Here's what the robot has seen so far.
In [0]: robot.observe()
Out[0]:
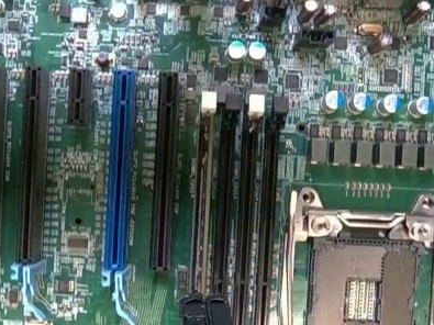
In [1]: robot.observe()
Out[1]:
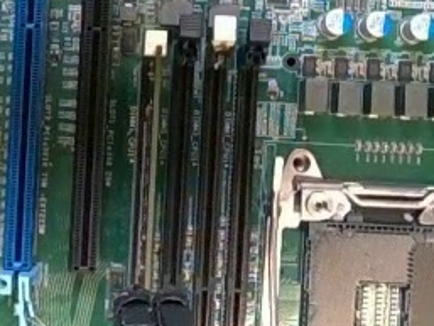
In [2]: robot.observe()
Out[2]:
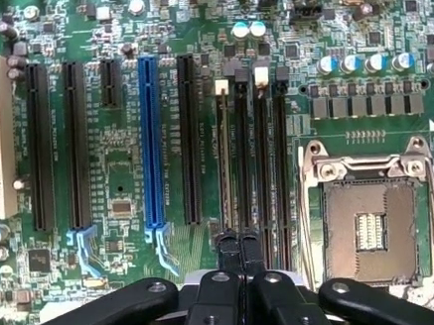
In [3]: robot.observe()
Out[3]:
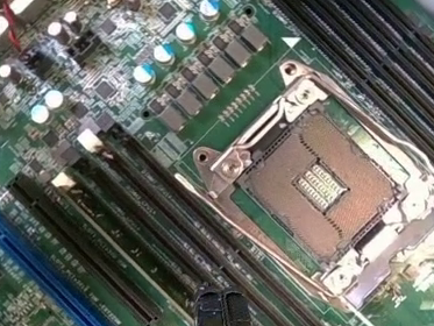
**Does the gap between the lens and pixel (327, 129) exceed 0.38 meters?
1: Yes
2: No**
2

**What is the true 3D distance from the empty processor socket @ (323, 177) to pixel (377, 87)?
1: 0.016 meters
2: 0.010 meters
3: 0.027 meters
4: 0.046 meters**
4

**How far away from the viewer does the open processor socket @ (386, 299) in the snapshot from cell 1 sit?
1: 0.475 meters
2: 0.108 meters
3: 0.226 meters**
3

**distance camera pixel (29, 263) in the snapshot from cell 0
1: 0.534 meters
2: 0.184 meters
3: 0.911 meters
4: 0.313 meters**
2

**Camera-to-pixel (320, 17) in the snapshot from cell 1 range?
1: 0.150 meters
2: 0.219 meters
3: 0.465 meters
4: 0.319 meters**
2

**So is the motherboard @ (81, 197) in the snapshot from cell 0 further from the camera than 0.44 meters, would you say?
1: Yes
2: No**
2

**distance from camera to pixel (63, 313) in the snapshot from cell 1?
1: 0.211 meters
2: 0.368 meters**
1

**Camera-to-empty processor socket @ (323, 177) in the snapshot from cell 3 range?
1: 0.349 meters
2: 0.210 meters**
2

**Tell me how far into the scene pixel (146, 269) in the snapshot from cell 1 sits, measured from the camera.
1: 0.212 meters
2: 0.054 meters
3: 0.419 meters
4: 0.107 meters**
1

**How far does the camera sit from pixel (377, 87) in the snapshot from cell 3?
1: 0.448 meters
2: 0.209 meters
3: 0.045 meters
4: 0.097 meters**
2

